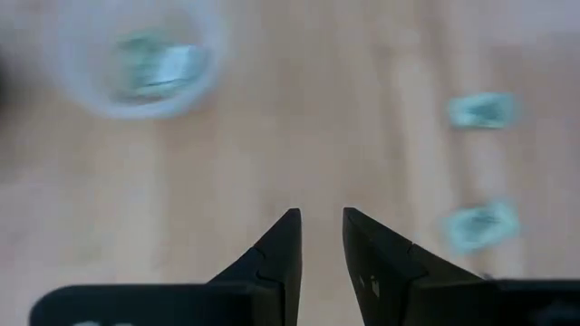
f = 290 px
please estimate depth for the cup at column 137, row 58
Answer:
Its depth is about 23.3 cm.
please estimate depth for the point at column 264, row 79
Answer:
Its depth is about 24.4 cm.
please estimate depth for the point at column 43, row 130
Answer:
Its depth is about 22.7 cm.
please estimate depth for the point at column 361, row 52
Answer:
Its depth is about 25.0 cm.
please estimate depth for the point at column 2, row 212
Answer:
Its depth is about 21.6 cm.
